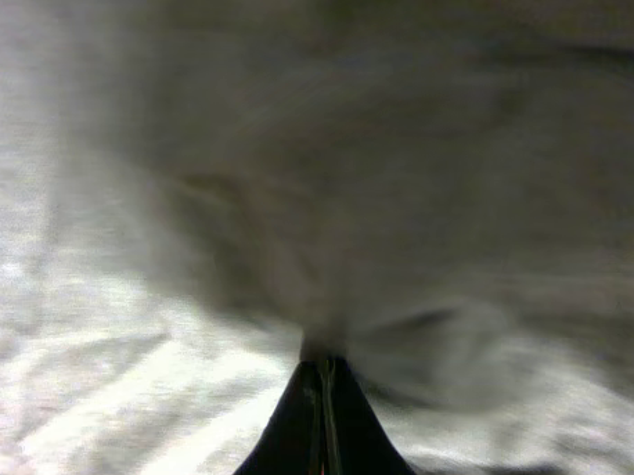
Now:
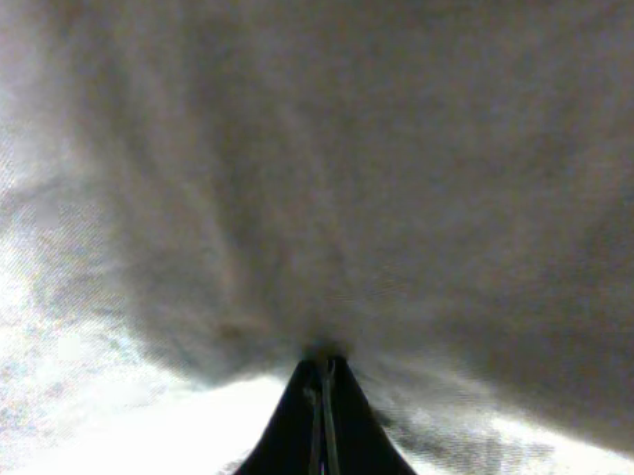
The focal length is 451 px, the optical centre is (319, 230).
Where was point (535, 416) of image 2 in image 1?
out of view
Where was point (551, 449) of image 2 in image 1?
out of view
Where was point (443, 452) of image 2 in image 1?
out of view
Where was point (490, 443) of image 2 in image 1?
out of view
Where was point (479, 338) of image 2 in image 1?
out of view
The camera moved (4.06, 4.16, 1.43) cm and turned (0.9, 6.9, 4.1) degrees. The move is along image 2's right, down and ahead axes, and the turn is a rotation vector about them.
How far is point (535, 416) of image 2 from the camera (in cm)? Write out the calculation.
Match in image 1: out of view, so can't triangulate
Depth by eye ~ 9.6 cm
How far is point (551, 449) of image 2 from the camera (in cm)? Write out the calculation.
Match in image 1: out of view, so can't triangulate
Depth by eye ~ 10.1 cm
